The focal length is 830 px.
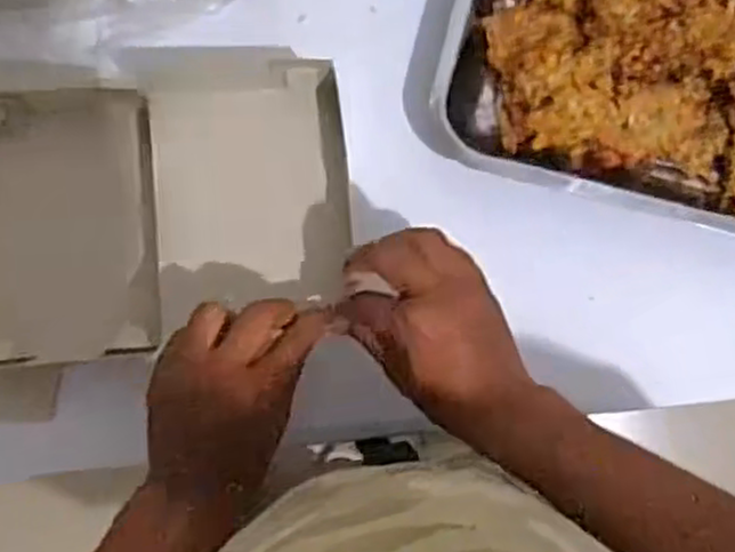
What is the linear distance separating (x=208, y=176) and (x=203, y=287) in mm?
72

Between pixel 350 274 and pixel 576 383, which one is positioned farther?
pixel 576 383

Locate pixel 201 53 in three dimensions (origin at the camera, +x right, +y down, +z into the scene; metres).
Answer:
(-0.102, -0.143, 0.551)

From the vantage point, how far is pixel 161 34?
59.4cm

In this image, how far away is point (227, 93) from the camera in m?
0.56

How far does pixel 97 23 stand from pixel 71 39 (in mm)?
20

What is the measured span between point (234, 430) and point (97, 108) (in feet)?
0.86

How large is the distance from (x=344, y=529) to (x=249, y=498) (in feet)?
0.39

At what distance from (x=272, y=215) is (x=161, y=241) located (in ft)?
0.23

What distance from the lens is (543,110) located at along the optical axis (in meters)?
0.55

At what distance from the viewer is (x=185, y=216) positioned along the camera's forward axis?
1.849 ft

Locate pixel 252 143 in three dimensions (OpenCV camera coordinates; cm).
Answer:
(-7.2, -8.8, 56.4)

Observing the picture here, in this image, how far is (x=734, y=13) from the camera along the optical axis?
51.5cm

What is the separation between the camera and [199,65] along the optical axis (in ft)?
1.81

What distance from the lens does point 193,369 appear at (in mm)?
478

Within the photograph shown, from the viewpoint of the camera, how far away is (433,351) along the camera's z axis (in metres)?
0.45

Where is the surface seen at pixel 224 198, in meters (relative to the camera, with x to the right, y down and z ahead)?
(-0.089, -0.052, 0.566)

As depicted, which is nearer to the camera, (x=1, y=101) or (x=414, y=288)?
(x=414, y=288)

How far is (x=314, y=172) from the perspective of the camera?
1.855ft

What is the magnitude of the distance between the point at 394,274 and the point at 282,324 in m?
0.07

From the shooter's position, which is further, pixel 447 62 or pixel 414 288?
pixel 447 62
